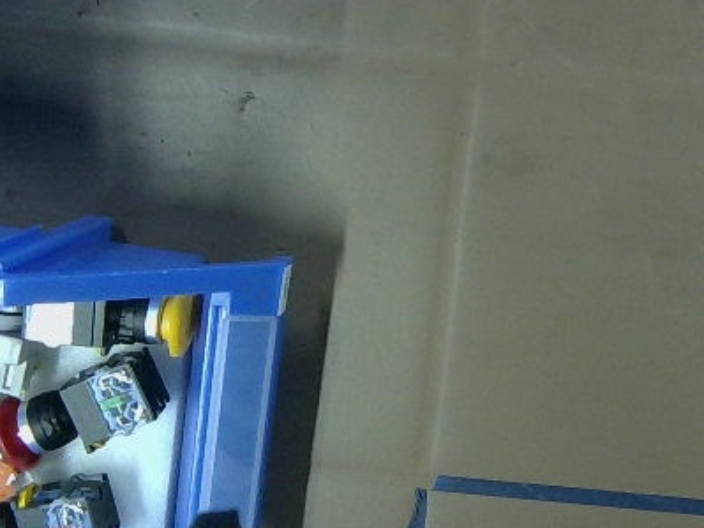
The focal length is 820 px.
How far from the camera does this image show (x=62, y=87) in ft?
1.468

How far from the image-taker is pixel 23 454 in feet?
1.429

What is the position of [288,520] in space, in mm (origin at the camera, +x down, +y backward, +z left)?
(150, -492, 37)

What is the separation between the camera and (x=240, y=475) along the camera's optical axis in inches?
16.70

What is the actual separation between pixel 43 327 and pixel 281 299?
0.121 metres

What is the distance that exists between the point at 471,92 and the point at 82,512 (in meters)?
0.297

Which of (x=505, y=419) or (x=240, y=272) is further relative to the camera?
(x=505, y=419)

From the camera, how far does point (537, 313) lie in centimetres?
45.2

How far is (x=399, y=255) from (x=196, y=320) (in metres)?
0.113

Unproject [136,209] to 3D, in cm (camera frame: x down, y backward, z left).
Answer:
(-3.0, -45.8, 11.7)

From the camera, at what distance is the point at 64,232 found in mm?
408

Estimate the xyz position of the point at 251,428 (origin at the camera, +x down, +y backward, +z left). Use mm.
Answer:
(82, -421, 50)

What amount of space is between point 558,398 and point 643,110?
0.168 m

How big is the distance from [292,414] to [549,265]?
16.9cm

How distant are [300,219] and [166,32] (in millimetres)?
121

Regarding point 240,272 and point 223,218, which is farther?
point 223,218

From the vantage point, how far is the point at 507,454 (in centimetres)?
47.2

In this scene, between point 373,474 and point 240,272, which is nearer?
point 240,272

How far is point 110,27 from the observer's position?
17.25 inches

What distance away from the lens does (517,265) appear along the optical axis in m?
0.447

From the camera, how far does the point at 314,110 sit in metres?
0.438
